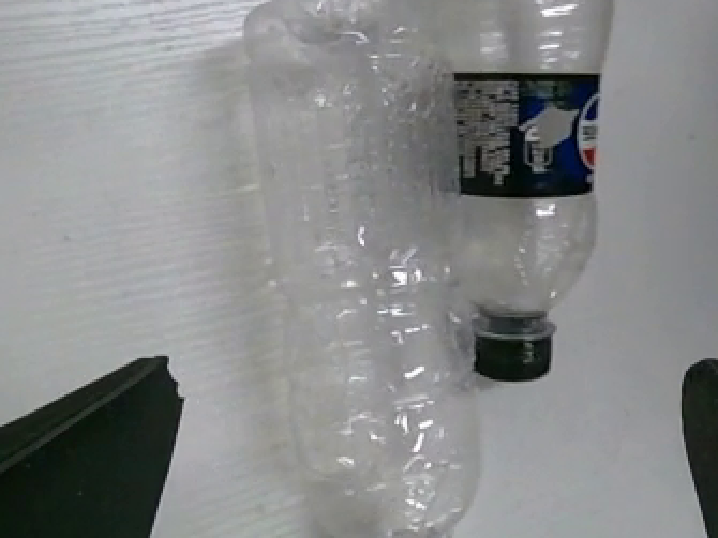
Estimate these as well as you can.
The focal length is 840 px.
Query: Which object is smaller, the blue label or the bottle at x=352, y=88, in terms of real physical size? Answer in JSON.
Result: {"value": "blue label"}
Query: In the camera's frame, what displacement brings the blue label at x=528, y=127 to where the bottle at x=352, y=88 is? Give left/right, up/down and forward/back. Give it in inches. Count right and down and forward as positive. Answer in JSON.
Result: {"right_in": -2.1, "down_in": -0.3, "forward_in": -0.8}
